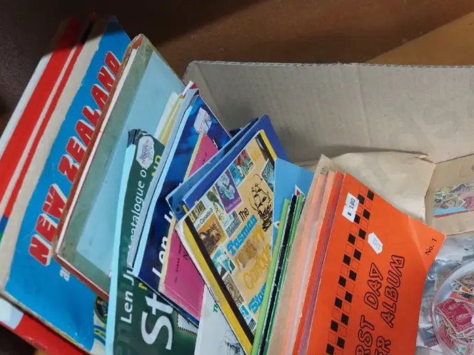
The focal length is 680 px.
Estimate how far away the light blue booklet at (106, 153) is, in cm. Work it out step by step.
Edges: (157, 51), (74, 276)
Physical size ≈ 21.1 cm
Size in the image = √((157 - 74)² + (276 - 51)²) = 240 px
Distance from the camera = focal length · physical size / size in the image = 680 · 21.1 / 240 = 59.8 cm
